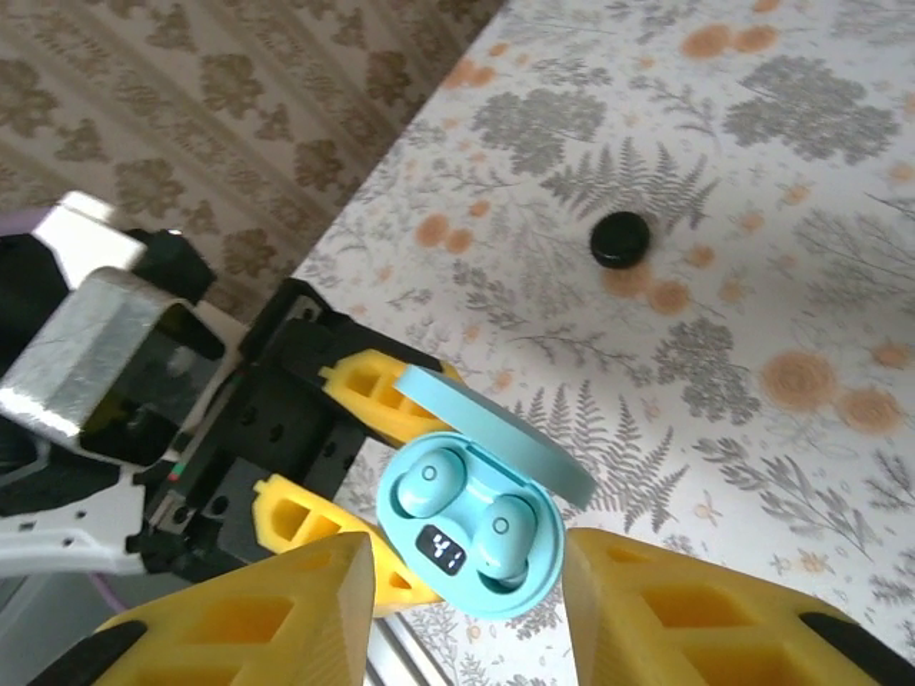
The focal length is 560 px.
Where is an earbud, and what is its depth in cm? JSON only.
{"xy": [433, 482], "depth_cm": 15.5}
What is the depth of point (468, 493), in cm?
15.7
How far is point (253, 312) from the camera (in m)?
0.748
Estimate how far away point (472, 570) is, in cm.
14.8
